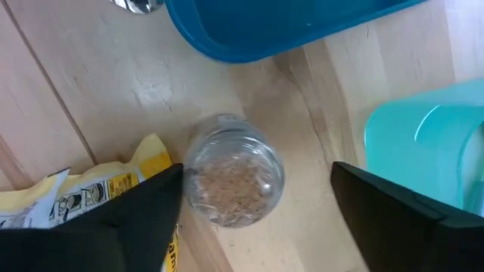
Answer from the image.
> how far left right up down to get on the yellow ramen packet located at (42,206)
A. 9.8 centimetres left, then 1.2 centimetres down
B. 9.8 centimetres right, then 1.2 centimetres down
A
